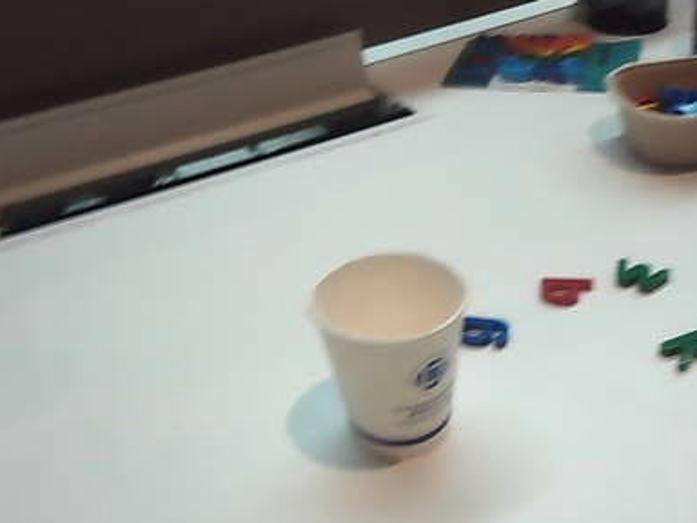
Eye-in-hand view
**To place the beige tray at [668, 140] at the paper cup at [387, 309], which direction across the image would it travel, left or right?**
left

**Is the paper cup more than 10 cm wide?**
no

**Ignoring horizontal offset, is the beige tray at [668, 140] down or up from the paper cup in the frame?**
up

